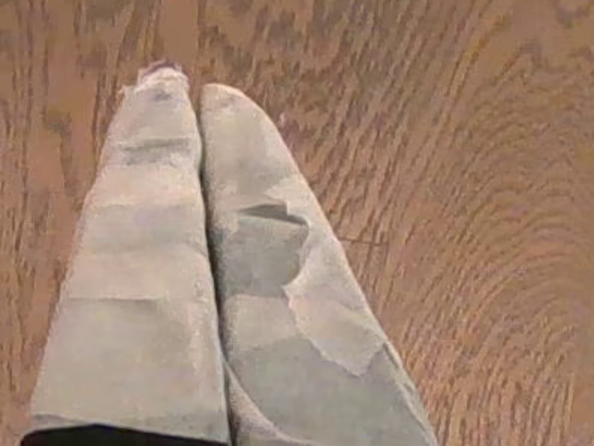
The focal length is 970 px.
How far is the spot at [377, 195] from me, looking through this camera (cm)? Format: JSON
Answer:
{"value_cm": 57.3}
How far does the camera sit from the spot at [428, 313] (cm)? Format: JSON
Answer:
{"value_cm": 58.7}
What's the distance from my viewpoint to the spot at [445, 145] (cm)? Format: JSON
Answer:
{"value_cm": 57.8}
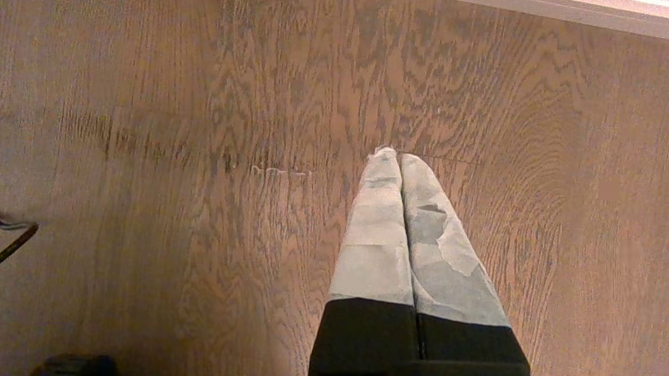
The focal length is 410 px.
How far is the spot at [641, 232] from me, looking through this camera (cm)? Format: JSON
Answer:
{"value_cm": 53.6}
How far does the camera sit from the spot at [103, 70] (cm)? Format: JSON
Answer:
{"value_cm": 55.2}
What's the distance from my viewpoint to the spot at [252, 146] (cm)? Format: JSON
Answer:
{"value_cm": 55.1}
